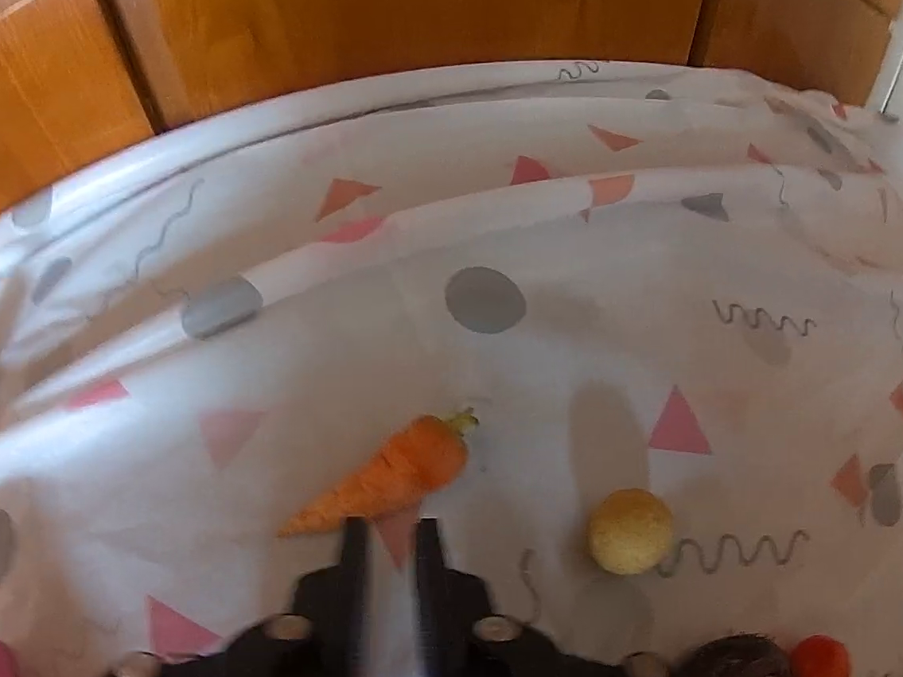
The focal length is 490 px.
Question: If x runs from the photo's left edge rightward, is the carrot's x minus the yellow ball-shaped fruit located at x=628, y=532's x negative?
Answer: Yes.

Question: If the carrot shifted slightly left in the frame, would the horizontal distance between the carrot and the yellow ball-shaped fruit located at x=628, y=532 shrink?
Answer: No.

